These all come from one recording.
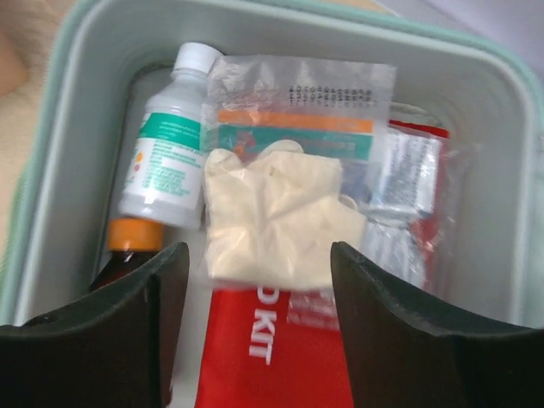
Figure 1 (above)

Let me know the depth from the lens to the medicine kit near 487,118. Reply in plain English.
The medicine kit near 487,118 sits 20.7 centimeters from the camera.

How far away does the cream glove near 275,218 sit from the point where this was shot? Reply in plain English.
From where the picture was taken, the cream glove near 275,218 is about 19.7 centimeters away.

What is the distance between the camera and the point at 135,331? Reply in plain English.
Relative to the camera, the point at 135,331 sits at a depth of 8.3 centimeters.

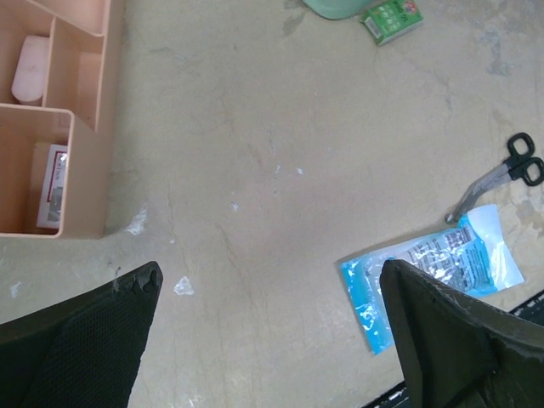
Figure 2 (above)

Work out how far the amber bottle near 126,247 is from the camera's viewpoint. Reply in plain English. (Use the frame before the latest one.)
The estimated depth of the amber bottle near 126,247 from the camera is 19.0 centimeters.

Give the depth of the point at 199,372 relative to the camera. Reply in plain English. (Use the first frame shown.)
The point at 199,372 has a depth from the camera of 21.2 centimeters.

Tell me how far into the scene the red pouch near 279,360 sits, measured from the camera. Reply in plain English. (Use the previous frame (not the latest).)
The red pouch near 279,360 sits 20.6 centimeters from the camera.

